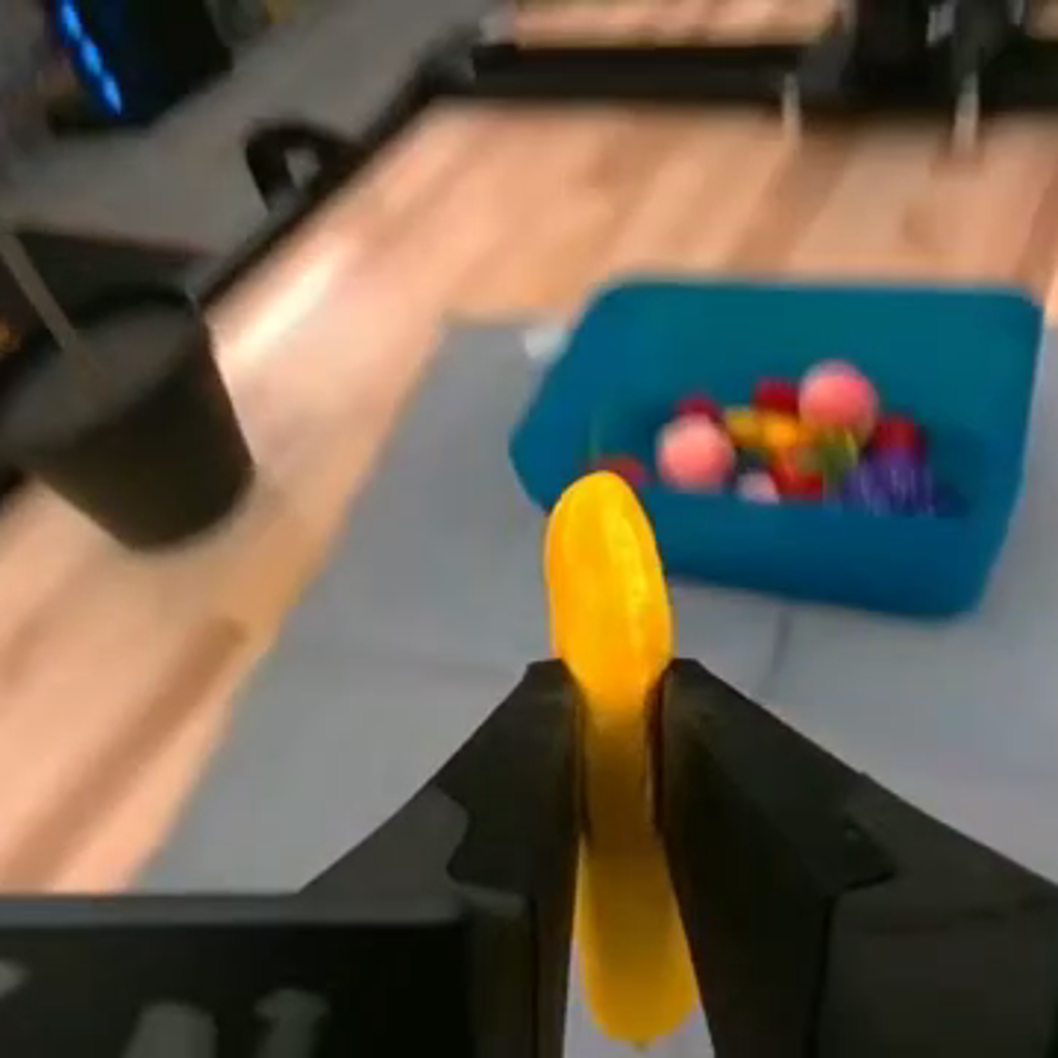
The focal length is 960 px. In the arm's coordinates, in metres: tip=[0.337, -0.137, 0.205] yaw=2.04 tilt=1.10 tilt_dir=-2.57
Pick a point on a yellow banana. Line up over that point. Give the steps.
Yellow banana: pixel (609, 633)
Going straight down, the gripper lands at: (612, 704)
Error right in the image ≈ 0.001 m
Error up in the image ≈ 0.002 m
Image right, in the arm's axes = (cos(yaw), sin(yaw)) = (cos(2.04), sin(2.04)) = (-0.452, 0.892)
Image up, in the arm's axes = (-sin(yaw), cos(yaw)) = (-0.892, -0.452)
Move = error right * image right + error up * image up = 0.001 * (-0.452, 0.892) + 0.002 * (-0.892, -0.452) = (-0.002, 0.000) m
Target = tip + move = (0.337, -0.137) + (-0.002, 0.000) = (0.335, -0.137) m
Length of the move = sqrt((-0.002)^2 + 0.000^2) = 0.002 m
Lined up before the move (within 0.02 m)? 0.002 < 0.02, so yes
